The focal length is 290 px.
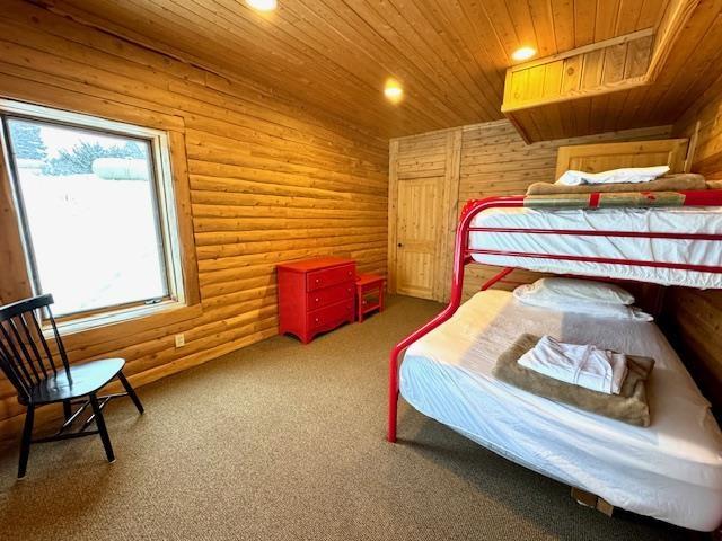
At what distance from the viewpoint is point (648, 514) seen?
3.26 feet

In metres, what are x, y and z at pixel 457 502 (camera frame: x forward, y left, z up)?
(1.39, -0.46, -1.10)

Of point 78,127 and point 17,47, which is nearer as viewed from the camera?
point 17,47

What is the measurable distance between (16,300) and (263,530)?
1.93 m

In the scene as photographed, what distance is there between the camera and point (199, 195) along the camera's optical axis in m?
2.50

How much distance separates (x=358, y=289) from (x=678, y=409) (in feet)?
9.34

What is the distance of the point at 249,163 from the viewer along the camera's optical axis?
2.82 m

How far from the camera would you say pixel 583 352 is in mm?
1402

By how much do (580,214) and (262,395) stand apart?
7.50 ft

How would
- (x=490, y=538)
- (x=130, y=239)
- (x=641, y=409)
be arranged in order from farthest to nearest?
(x=130, y=239) → (x=490, y=538) → (x=641, y=409)

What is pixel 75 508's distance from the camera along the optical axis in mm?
1342

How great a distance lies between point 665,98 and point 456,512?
129 inches

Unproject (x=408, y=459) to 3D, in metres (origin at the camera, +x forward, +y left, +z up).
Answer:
(1.63, -0.27, -1.06)

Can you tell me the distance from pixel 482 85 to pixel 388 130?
1.72 m

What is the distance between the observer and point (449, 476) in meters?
1.53

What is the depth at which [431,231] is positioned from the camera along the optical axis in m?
4.62

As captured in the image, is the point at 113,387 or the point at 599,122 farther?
the point at 599,122

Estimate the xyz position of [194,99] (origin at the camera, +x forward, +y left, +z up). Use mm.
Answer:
(2402, 1373, 1410)

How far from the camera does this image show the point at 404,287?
5.05 metres

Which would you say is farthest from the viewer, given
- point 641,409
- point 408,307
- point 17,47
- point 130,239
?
point 408,307

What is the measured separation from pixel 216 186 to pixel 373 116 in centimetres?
220

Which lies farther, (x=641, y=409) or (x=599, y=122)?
(x=599, y=122)

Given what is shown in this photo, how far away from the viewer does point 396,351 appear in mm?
1668
